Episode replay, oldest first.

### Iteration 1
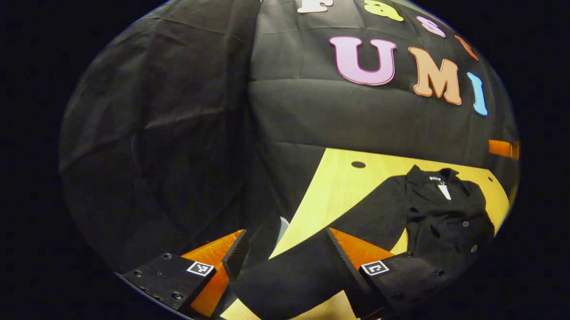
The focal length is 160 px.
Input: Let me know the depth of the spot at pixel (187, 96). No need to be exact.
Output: 32cm
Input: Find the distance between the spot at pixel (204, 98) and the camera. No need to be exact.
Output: 38cm
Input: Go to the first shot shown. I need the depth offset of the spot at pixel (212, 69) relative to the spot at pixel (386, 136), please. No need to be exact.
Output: -21cm

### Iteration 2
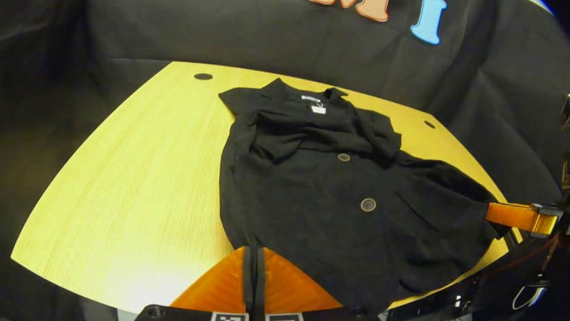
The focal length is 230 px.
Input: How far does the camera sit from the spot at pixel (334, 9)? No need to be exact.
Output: 60cm
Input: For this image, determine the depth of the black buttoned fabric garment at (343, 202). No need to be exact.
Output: 29cm
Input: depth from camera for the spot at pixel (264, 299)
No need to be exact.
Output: 9cm

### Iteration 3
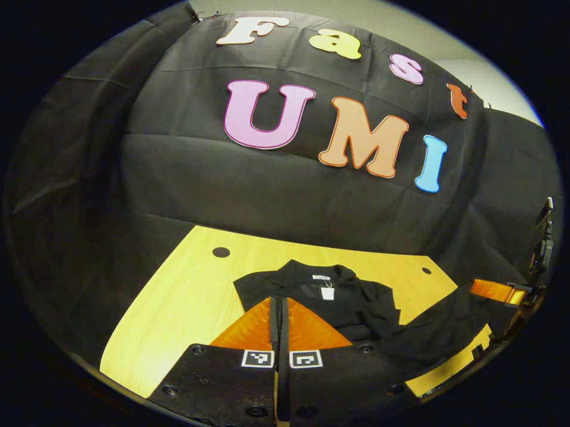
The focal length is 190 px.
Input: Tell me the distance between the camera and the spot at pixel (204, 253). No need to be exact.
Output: 48cm
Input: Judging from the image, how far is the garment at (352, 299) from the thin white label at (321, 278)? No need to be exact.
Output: 11cm
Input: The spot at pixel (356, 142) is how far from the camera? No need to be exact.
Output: 59cm
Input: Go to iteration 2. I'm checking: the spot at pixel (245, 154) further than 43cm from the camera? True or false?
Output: false
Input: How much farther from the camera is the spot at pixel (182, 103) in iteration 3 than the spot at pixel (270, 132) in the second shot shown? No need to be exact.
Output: 14cm
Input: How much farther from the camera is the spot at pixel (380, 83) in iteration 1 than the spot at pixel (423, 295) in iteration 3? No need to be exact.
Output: 7cm
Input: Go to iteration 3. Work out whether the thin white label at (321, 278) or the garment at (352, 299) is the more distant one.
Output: the thin white label
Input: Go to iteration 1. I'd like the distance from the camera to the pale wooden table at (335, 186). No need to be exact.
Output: 38cm
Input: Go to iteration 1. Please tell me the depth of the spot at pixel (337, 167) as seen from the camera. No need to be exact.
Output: 47cm
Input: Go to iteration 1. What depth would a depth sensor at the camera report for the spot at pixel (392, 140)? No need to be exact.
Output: 58cm
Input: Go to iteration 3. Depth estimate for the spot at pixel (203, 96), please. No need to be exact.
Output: 51cm
